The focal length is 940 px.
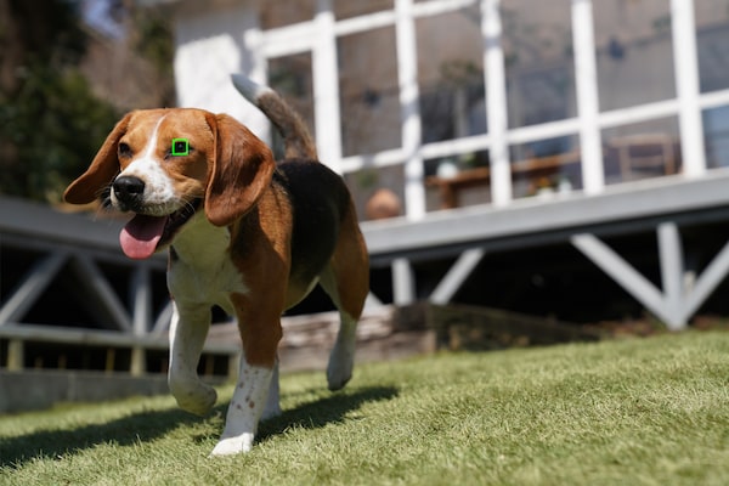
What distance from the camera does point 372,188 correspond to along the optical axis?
1261cm

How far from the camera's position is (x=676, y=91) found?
441 inches

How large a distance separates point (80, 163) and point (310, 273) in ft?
40.5

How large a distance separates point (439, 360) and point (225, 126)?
4353 mm

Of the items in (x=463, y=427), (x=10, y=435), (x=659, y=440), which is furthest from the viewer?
(x=10, y=435)

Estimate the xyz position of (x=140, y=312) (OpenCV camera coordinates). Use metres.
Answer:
(-2.66, 0.83, 11.15)

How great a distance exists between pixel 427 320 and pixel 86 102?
38.6 ft

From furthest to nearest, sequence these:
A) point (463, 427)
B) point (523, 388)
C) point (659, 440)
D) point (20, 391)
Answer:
1. point (20, 391)
2. point (523, 388)
3. point (463, 427)
4. point (659, 440)

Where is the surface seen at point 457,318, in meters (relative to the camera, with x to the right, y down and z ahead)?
(0.86, 0.70, 8.68)

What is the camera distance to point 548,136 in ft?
38.3

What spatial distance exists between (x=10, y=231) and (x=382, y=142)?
5.14 meters

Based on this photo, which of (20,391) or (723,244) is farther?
(723,244)

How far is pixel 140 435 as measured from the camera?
4348 millimetres

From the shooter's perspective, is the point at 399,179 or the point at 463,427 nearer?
the point at 463,427

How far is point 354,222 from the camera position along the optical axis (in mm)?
4887

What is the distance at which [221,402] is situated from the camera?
5590mm

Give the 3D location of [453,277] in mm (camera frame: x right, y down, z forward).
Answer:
(1042, 404, 10953)

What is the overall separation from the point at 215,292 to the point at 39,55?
14580 millimetres

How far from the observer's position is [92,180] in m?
3.75

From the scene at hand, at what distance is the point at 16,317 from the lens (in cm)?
948

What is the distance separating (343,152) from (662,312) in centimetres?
486

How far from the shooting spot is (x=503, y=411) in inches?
137
